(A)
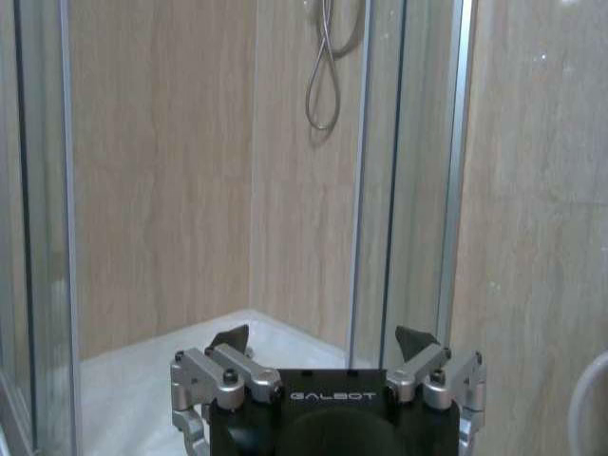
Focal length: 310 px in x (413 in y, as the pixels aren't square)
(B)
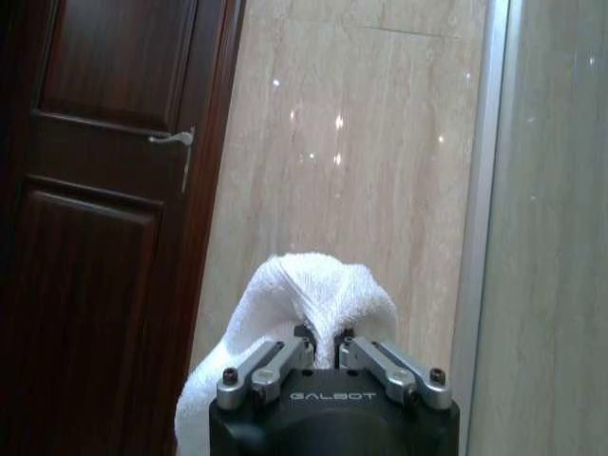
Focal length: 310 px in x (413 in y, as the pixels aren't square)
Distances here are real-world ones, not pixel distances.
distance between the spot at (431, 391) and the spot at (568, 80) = 64.5cm.
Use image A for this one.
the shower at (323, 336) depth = 95.2cm.
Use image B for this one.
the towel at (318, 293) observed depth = 20.9cm.
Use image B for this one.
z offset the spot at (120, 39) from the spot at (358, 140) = 21.3cm.
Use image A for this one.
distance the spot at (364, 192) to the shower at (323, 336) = 54.0cm.
